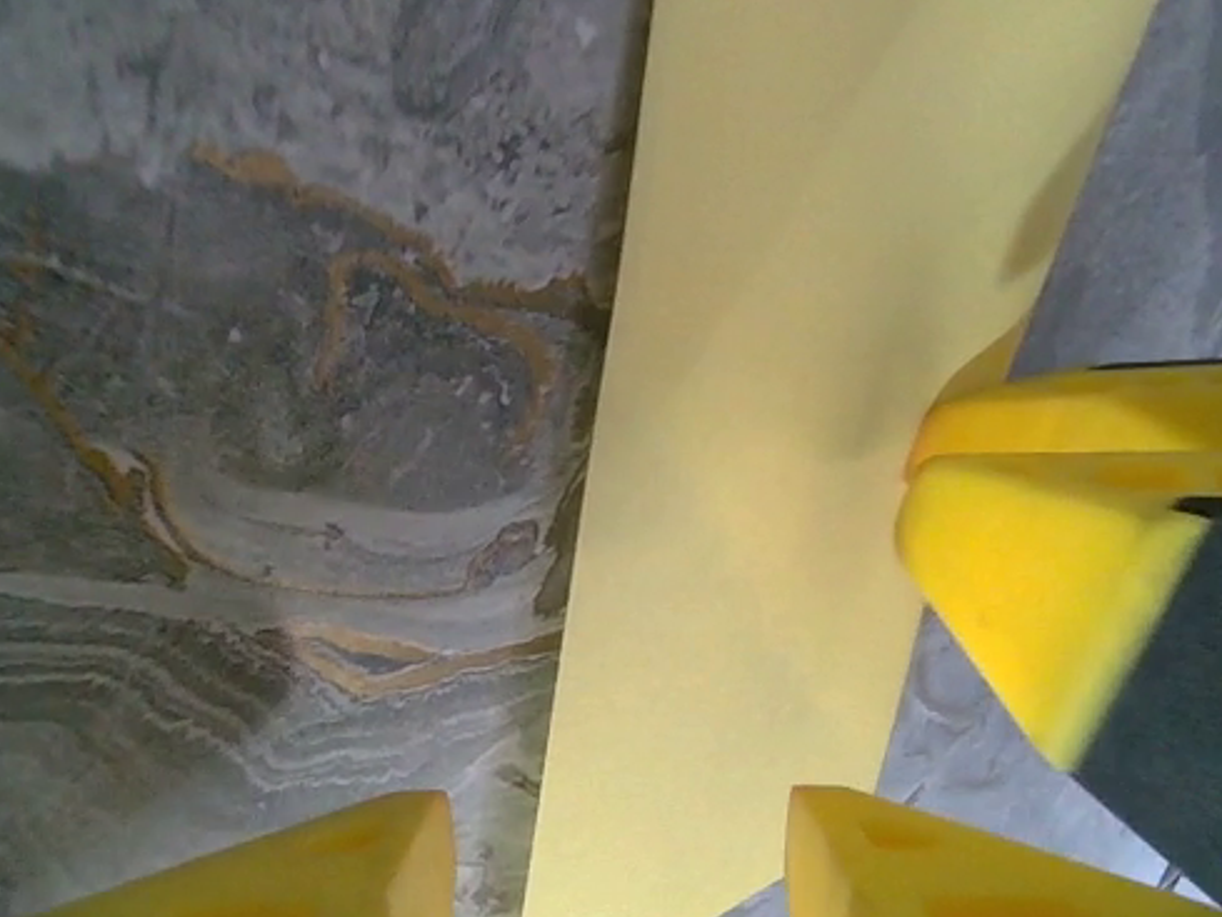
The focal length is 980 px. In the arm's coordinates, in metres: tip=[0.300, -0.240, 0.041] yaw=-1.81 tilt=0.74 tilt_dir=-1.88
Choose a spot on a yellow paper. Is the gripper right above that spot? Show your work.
Yellow paper: pixel (893, 53)
Spot straight below the gripper: (447, 696)
Offset right in the image ~ 0.070 m
Offset up in the image ~ 0.063 m
Image right, in the arm's axes = (cos(yaw), sin(yaw)) = (cos(-1.81), sin(-1.81)) = (-0.237, -0.972)
Image up, in the arm's axes = (-sin(yaw), cos(yaw)) = (0.972, -0.237)
Move = offset right * image right + offset up * image up = 0.070 * (-0.237, -0.972) + 0.063 * (0.972, -0.237) = (0.045, -0.083) m
Target = tip + move = (0.300, -0.240) + (0.045, -0.083) = (0.345, -0.323) m
Distance to move = sqrt(0.045**2 + (-0.083)**2) = 0.094 m
Lined up (within 0.02 m)? 0.094 >= 0.02, so no
